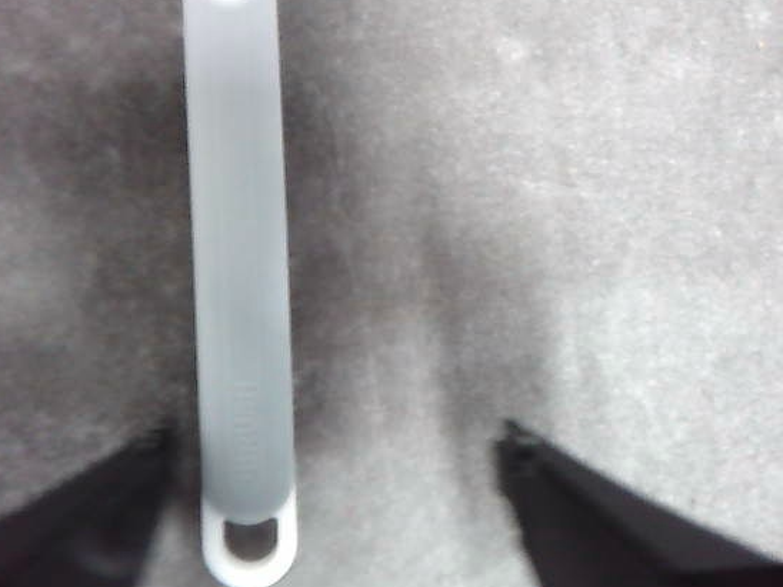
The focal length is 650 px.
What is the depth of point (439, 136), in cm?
15.9
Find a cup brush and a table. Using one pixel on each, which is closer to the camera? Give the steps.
Cup brush: at (242, 254), depth ~ 12.7 cm
Table: at (612, 183), depth ~ 17.1 cm
Comparison: 12.7 < 17.1
Closer to the camera: cup brush
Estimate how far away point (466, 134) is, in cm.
16.2
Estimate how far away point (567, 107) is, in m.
0.17
